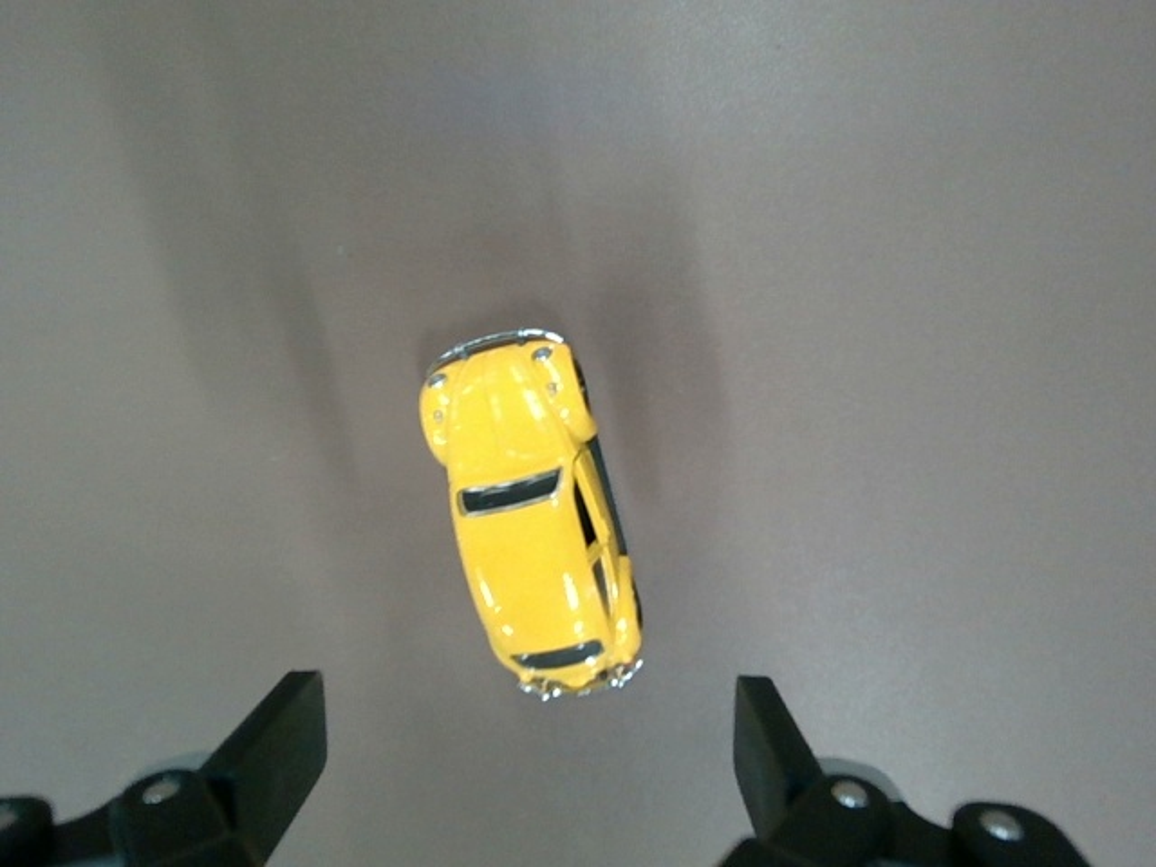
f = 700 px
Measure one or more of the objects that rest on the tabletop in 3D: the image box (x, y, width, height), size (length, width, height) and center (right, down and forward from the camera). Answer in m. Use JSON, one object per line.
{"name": "yellow toy car", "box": [419, 329, 224, 372], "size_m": [0.108, 0.044, 0.034], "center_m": [-0.011, 0.026, 0.202]}

